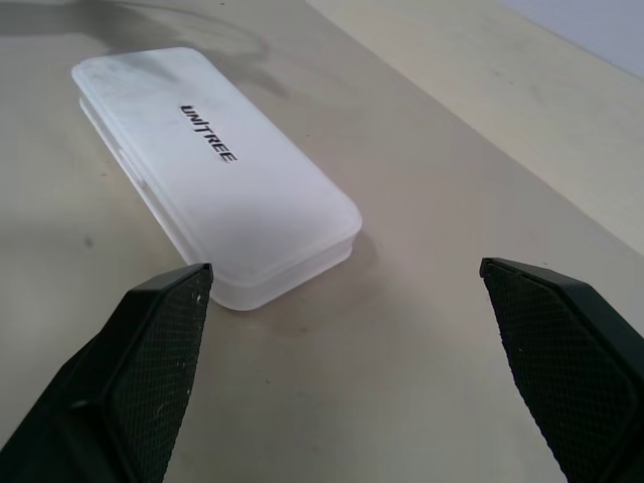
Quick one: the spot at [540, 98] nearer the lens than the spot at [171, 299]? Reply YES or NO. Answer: NO
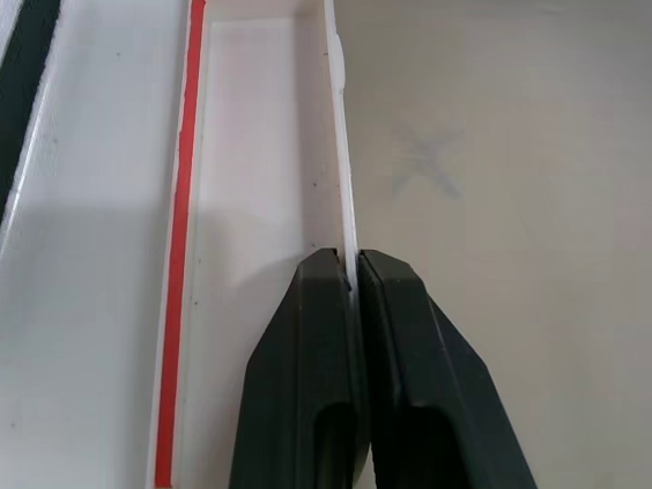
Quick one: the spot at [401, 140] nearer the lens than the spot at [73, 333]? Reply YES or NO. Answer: NO
